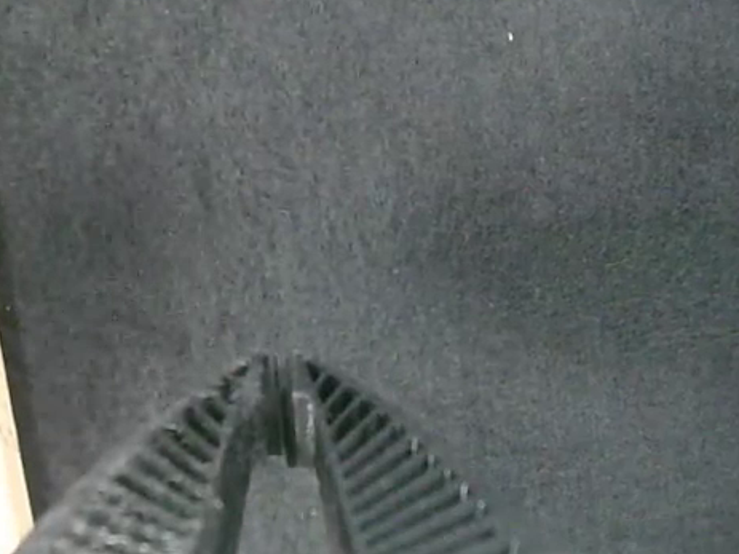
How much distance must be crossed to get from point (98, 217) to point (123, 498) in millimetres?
91

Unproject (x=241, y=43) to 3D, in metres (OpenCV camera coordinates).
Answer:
(-0.029, -0.053, 0.165)

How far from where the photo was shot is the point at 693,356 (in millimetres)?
170

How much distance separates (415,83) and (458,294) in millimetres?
49

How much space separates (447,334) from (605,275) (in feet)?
0.126

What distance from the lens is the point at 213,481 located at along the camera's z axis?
97 millimetres

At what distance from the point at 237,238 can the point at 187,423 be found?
0.221 ft

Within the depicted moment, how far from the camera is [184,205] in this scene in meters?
0.167

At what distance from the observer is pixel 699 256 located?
0.169 meters

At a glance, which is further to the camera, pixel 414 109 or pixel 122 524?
pixel 414 109

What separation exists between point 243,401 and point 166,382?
0.201 feet

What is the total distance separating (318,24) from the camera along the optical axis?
0.165m

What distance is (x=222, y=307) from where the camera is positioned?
16.9 centimetres

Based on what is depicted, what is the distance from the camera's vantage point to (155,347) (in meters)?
0.169

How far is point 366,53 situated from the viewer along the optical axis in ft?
0.543

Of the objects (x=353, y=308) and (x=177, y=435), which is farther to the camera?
(x=353, y=308)

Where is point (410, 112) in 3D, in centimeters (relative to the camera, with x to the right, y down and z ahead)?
(0.9, -3.8, 16.6)

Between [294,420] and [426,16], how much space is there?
98mm

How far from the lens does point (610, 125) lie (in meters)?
0.167

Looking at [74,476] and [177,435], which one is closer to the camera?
[177,435]

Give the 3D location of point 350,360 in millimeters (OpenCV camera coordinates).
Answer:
(-5, 20, 170)
